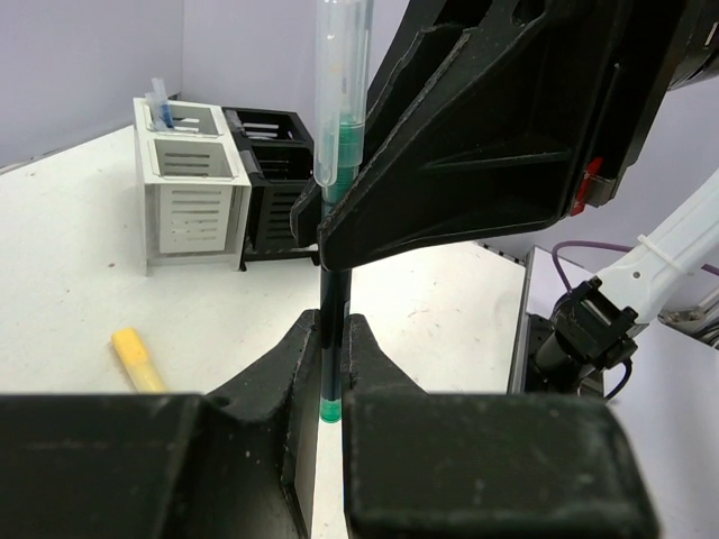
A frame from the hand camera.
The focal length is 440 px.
Q1. distance the surface at (35, 275) and the surface at (670, 245)
A1. About 65.2 cm

Q2. How much distance separates the camera from the surface at (608, 79)?
A2. About 11.8 cm

Q3. Camera distance of the surface at (228, 357)?
A3. About 46.4 cm

Q4. Checking: how far is the surface at (247, 143) from the surface at (326, 281)?
A4. About 45.3 cm

Q5. Figure out whether the surface at (670, 245) or the surface at (326, 281) is nearer the camera.
A5. The surface at (326, 281)

Q6. Would you say the surface at (35, 275) sits under 110 cm away from the camera? Yes or no?
A6. Yes

Q7. Distance of the surface at (247, 143) from the lens?
A7. About 53.8 cm

